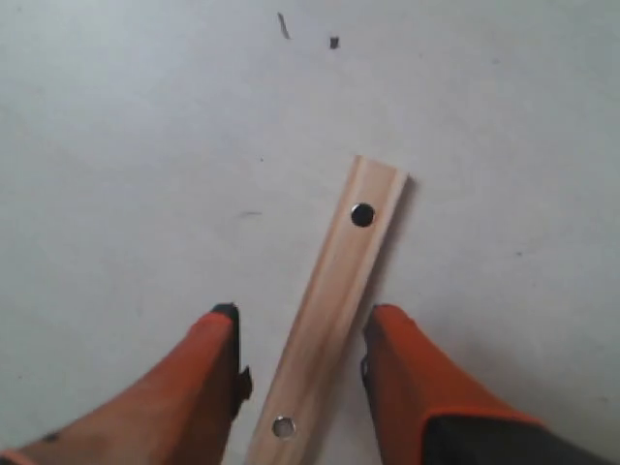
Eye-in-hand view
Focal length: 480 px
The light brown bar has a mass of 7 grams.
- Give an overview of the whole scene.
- A light brown, straight bar with a round dark spot near its far end and another round spot near its closer end lies diagonally on a pale grey surface. Two orange and black gripper fingers reach in from the bottom of the photo, one on each side of the bar. The surface around it is mostly bare, with a few small dark marks.
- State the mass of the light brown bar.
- 7 grams
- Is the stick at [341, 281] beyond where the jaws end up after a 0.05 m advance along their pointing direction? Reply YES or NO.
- NO
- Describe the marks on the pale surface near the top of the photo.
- There are a couple of small, dark marks on the otherwise pale surface.
